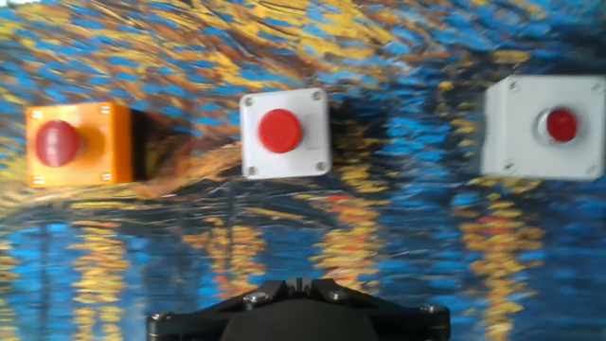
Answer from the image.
Operator: What distance is pixel (x=253, y=65) from the camera at, in cm? Just the number.
Robot: 42.5
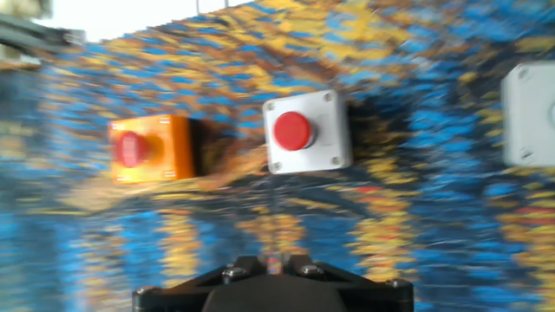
Operator: What distance is pixel (x=58, y=288) from the camera at, in cm? Just the number.
Robot: 58.8
